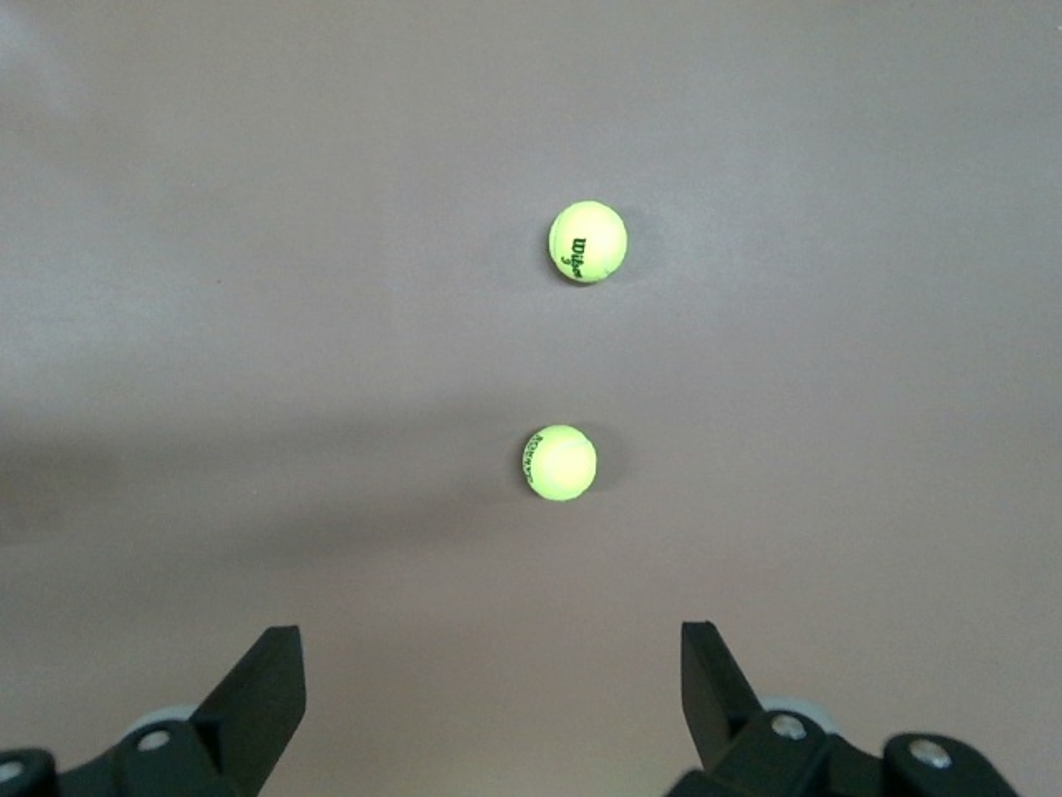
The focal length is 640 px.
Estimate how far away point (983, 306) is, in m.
0.600
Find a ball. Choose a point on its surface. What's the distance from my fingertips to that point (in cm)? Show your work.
Where the fingertips would meet: pixel (492, 635), depth ~ 16.4 cm
Ball: pixel (588, 233), depth ~ 53.0 cm
Forward = object depth - fingertip depth = 53.0 - 16.4 = 36.6 cm
Right of the fingertips ~ 5.5 cm
Down from the fingertips ~ -19.8 cm
Distance = sqrt(forward**2 + right**2 + down**2) = sqrt(36.6**2 + 5.5**2 + (-19.8)**2) = 42.0 cm
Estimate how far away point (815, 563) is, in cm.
63.3
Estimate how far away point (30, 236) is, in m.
0.591
